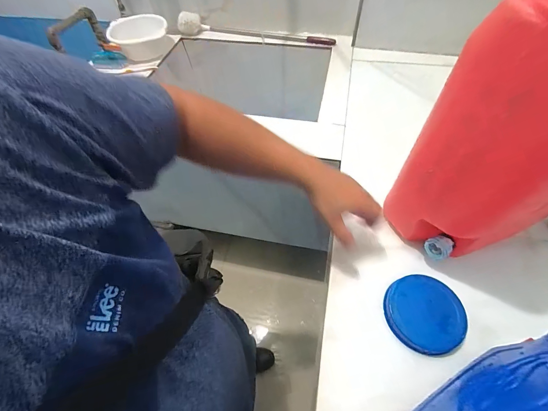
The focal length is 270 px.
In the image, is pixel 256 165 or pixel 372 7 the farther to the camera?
pixel 372 7

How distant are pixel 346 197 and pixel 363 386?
29.5cm

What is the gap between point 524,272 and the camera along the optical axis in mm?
491

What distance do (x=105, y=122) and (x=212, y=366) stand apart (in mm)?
277

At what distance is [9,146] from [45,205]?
3.7 cm

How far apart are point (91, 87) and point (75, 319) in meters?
0.17

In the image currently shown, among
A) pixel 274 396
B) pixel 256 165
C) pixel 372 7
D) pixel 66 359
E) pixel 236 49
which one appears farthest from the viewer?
pixel 274 396

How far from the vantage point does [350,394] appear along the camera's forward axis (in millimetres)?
414

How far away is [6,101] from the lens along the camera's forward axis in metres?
0.15

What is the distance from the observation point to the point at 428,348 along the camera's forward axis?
16.63 inches

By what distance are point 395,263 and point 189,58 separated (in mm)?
1142

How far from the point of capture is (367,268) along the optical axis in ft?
1.69

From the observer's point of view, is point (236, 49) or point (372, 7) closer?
point (372, 7)

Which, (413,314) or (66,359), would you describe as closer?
(66,359)

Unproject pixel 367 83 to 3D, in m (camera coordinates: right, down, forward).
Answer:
(0.319, -0.418, 0.923)

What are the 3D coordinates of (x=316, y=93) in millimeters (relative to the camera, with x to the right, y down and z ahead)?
(184, -491, 1179)

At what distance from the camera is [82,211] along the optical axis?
18.1cm

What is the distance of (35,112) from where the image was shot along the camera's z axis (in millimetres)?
159

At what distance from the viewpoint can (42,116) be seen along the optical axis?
0.16 meters

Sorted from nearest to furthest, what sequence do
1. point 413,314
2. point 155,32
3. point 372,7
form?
point 413,314 → point 372,7 → point 155,32

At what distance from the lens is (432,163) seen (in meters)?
0.38

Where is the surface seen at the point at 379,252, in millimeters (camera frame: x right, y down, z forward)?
(203, 90, 523)

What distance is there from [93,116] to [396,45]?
106.6 cm
